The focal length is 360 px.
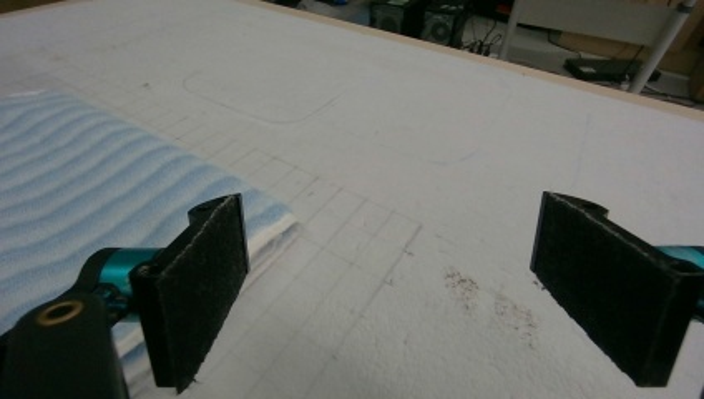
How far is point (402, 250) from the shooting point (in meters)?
0.206

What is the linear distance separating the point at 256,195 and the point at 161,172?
2.85 inches

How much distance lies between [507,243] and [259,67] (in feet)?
0.973

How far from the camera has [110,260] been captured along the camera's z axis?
0.244 ft

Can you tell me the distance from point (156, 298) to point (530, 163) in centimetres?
26.7

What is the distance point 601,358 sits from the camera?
0.531 ft

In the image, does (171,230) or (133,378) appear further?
(171,230)

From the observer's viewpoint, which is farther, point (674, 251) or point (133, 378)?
point (133, 378)

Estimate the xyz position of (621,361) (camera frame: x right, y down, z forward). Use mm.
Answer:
(54, 32, 71)

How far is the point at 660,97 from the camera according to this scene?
1.632 metres

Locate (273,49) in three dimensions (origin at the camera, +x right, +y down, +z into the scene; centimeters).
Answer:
(-8.8, -17.2, 40.9)

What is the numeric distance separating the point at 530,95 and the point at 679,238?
0.180m

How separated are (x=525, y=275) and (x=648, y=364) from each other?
0.443ft

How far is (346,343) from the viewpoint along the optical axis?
165mm

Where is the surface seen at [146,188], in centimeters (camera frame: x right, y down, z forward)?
(-13.2, -0.8, 23.2)

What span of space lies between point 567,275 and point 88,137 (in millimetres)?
316

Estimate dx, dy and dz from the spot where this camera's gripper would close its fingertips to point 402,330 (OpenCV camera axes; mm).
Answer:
(16, 53, 58)

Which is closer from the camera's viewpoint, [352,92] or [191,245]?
[191,245]

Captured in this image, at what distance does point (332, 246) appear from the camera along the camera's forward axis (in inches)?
8.12

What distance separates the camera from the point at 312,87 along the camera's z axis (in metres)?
0.343

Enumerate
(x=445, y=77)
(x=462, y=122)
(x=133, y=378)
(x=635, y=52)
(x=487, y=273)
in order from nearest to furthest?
(x=133, y=378) → (x=487, y=273) → (x=462, y=122) → (x=445, y=77) → (x=635, y=52)

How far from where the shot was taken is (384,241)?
0.210 meters

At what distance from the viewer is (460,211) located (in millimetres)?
229

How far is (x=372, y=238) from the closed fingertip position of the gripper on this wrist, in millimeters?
101

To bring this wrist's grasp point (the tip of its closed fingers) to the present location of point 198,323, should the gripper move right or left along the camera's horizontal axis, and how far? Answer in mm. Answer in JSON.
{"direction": "left", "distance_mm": 41}

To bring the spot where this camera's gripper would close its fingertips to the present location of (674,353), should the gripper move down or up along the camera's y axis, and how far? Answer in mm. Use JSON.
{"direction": "down", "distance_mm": 19}

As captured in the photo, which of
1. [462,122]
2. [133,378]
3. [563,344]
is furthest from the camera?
[462,122]
